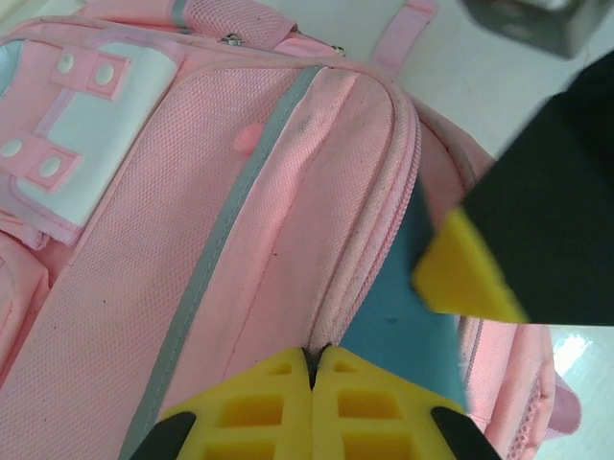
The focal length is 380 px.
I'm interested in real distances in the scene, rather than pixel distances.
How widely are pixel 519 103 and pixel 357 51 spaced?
0.458 ft

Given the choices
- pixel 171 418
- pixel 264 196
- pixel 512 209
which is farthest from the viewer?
pixel 264 196

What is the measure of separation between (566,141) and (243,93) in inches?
4.67

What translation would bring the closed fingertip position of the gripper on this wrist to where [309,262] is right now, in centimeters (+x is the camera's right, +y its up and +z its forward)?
(-0.1, 2.5, 1.9)

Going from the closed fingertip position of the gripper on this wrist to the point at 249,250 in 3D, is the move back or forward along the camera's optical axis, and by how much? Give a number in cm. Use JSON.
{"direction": "forward", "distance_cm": 3.4}

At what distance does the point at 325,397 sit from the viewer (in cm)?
6.7

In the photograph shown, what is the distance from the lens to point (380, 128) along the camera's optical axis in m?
0.119

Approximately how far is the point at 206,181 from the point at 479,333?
13.1 cm

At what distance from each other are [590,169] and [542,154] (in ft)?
0.035

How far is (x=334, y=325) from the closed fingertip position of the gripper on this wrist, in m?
0.013

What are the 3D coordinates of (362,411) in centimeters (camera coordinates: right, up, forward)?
(1.0, -3.5, 7.2)

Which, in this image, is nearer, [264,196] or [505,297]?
[505,297]

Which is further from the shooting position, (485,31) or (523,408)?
(485,31)

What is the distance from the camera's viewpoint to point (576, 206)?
0.088 m

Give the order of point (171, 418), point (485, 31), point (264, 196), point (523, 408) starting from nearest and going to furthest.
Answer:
point (171, 418)
point (264, 196)
point (523, 408)
point (485, 31)

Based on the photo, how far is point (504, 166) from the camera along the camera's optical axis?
0.099 metres

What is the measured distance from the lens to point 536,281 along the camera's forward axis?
0.311ft

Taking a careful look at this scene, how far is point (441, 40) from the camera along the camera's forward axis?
0.317 metres

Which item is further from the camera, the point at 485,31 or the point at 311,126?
the point at 485,31

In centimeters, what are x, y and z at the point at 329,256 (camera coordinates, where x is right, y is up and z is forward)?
(0.6, -0.8, 10.7)

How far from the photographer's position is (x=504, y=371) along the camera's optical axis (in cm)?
17.4

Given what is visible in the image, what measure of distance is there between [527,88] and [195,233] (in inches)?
11.69

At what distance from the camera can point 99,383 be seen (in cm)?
13.9

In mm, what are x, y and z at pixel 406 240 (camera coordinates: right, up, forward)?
(39, -4, 148)

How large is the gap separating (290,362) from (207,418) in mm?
25

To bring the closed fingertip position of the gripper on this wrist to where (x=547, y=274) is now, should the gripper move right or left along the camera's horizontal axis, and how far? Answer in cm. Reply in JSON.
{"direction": "right", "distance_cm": 5.8}

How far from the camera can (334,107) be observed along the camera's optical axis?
133 mm
